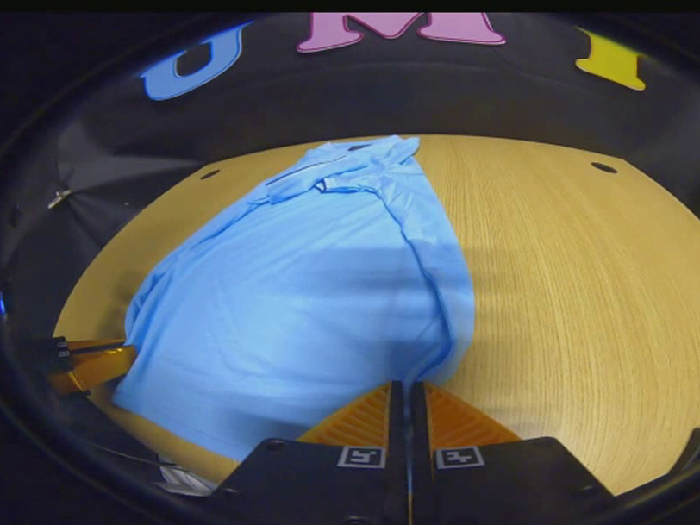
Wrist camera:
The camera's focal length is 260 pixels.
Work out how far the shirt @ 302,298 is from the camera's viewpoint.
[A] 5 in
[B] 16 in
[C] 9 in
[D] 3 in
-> [C]
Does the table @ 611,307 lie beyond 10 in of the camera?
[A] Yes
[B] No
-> [B]
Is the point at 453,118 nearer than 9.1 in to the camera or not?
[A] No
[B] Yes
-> [A]
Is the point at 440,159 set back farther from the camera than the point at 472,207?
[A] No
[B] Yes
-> [B]
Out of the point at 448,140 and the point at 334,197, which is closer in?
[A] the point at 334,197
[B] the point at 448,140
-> [A]
